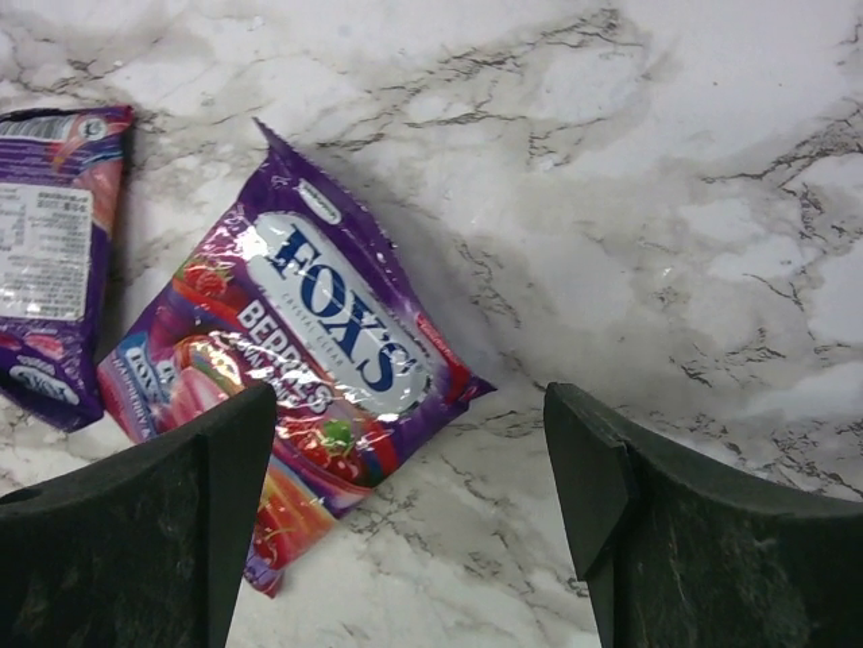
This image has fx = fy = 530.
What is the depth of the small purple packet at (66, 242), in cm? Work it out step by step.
Real span ≈ 14.7 cm
Edges: (66, 111), (66, 431)
Span in the image = 431 − 111 = 320 px
Depth = focal length × real span / span in the image = 530 × 14.7 / 320 = 24.3 cm
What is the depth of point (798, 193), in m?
0.17
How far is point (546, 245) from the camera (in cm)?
20.0
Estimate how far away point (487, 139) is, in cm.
20.4
